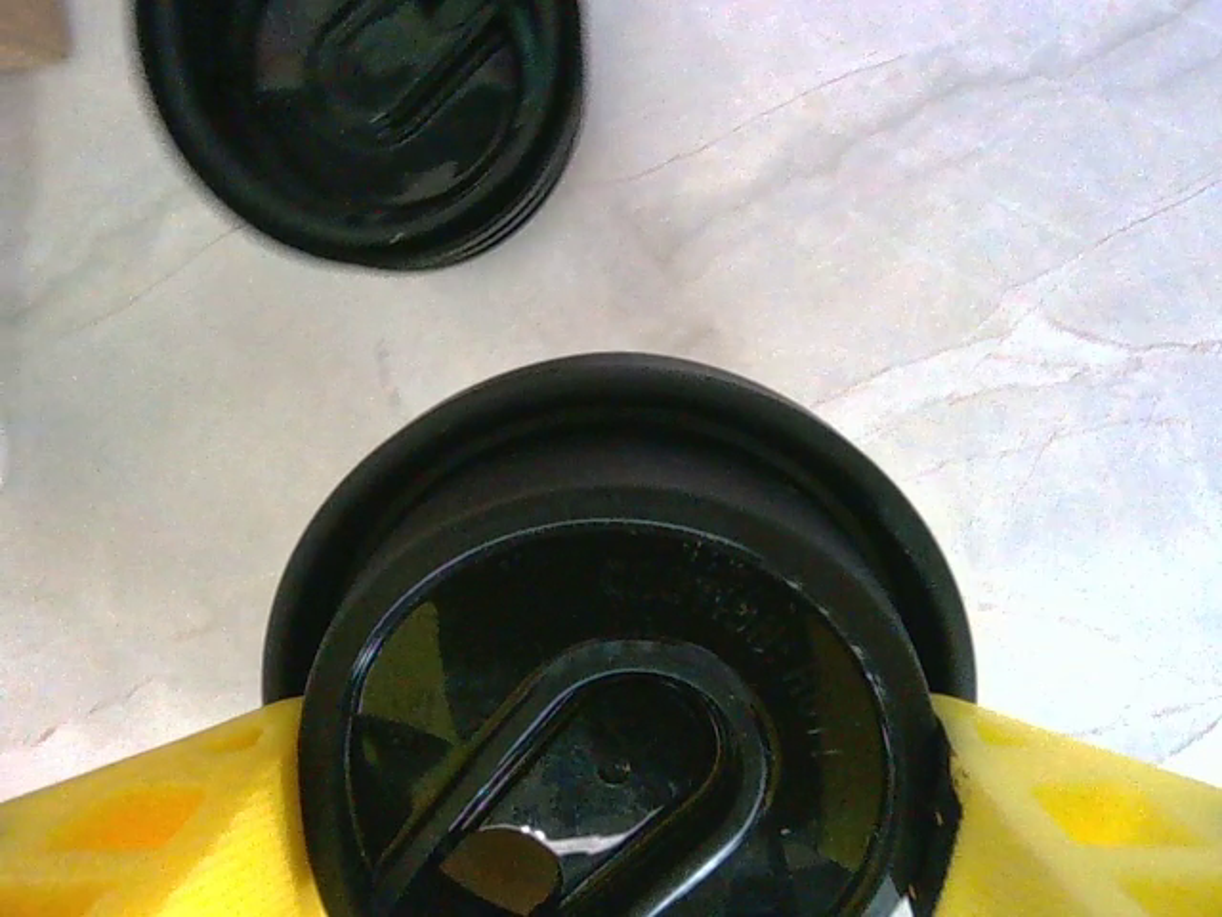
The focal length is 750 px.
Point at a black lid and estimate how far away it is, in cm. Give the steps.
Position in the image: (379, 132)
Edge pixels: (172, 134), (575, 134)
Size in the image = 575 - 172 = 403 px
True size ≈ 8.2 cm
Depth = focal length × true size / size in the image = 750 × 8.2 / 403 = 15.3 cm
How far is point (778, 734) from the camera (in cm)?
8.0
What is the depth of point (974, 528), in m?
0.22
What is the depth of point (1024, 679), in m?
0.23
